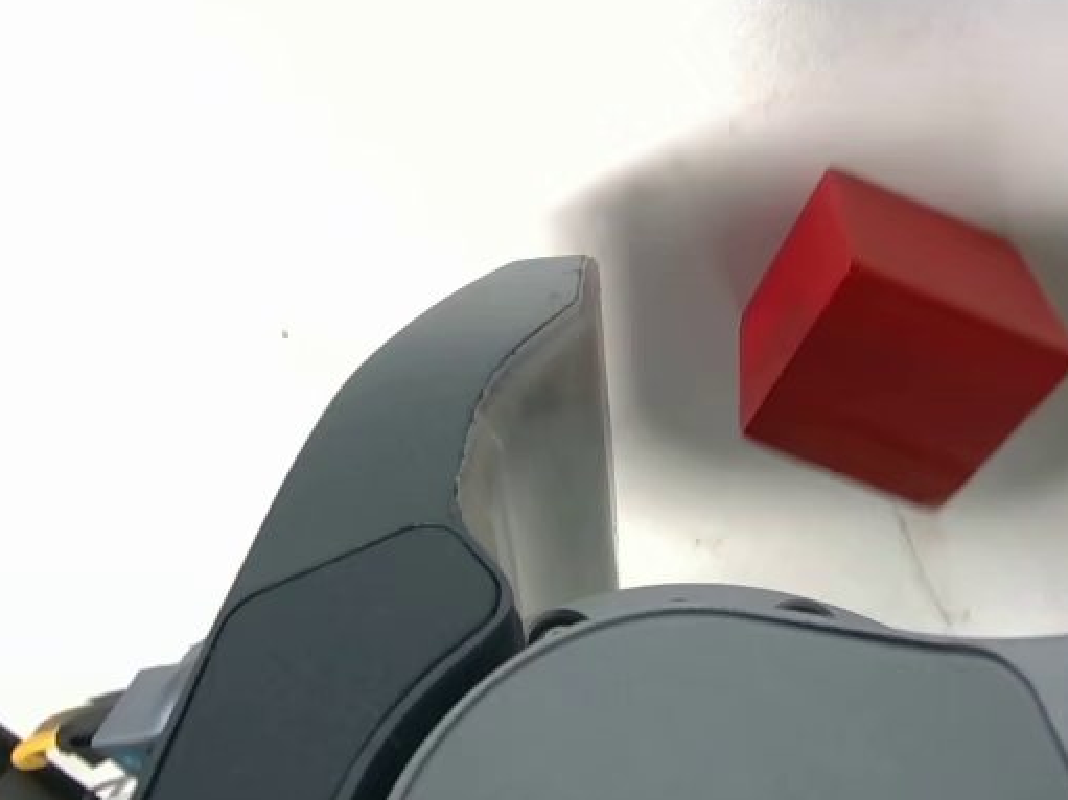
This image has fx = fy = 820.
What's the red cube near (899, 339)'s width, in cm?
5.5
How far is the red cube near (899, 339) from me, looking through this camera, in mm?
128
